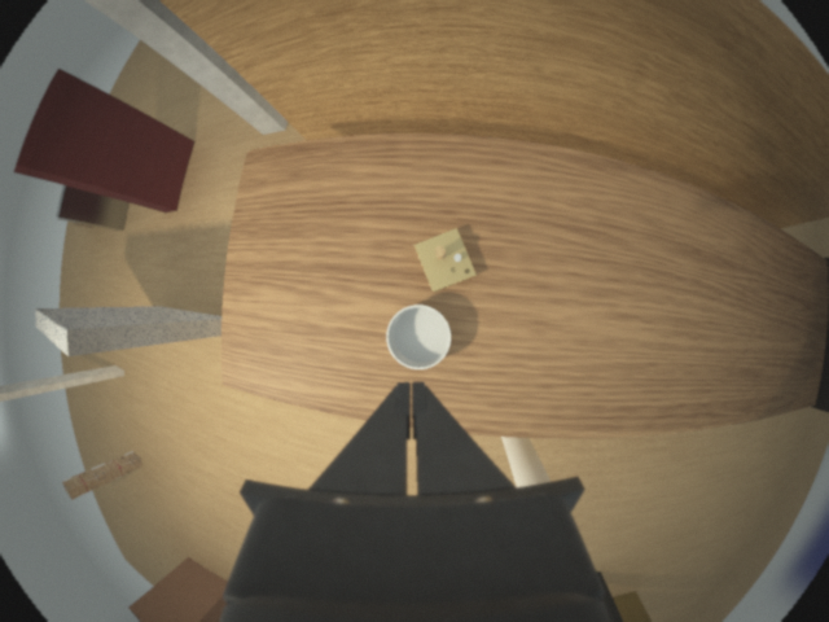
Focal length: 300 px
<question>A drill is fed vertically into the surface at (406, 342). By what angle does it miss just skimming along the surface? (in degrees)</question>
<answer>90°</answer>
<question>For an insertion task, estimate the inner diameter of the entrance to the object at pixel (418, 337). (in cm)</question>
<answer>8.9 centimeters</answer>
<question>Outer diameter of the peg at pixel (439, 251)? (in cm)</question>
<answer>1.5 centimeters</answer>
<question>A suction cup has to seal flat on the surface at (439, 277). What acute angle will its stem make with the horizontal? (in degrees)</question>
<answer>90°</answer>
